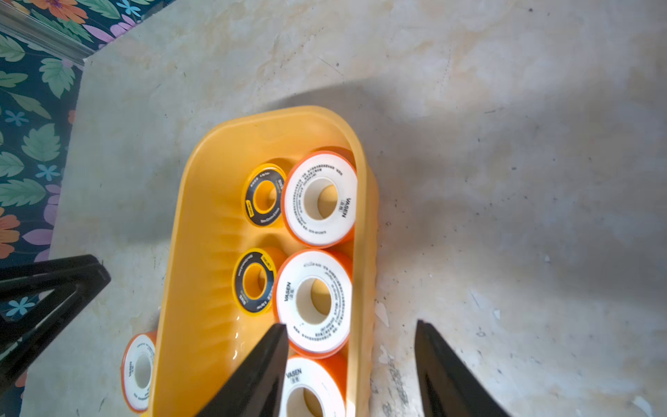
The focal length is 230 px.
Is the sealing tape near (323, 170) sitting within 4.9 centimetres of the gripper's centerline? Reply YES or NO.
YES
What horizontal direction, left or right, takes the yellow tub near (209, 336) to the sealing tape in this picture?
right
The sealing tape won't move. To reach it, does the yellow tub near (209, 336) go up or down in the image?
up
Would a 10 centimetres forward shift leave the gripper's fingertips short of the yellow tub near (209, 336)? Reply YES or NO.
NO
